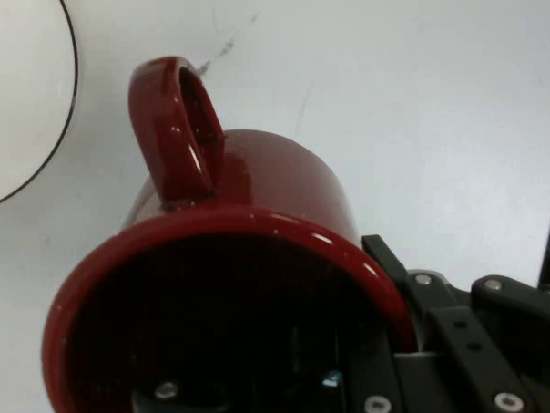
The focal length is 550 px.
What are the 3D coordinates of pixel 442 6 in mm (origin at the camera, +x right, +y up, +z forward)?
(104, 124, 345)

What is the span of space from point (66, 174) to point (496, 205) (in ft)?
0.92

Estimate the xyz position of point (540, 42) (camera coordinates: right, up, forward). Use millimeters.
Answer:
(165, 102, 346)

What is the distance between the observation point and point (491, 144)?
13.88 inches

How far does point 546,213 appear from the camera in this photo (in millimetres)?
354

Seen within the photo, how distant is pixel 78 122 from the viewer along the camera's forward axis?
1.172ft

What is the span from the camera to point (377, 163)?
355 mm

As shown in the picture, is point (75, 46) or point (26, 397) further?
point (26, 397)

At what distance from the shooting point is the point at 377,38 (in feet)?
1.14

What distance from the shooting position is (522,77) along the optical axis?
348 mm

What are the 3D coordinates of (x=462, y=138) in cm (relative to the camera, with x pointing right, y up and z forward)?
(11.9, 4.4, 35.2)

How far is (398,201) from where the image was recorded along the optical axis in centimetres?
35.7

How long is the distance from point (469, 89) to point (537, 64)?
0.04m

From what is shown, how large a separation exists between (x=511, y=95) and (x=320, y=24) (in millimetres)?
128

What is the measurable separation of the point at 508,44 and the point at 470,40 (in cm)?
2.4

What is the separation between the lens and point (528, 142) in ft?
1.15

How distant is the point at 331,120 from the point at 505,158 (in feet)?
0.37

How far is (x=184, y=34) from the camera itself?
0.35 metres

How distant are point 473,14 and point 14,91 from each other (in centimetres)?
29.0
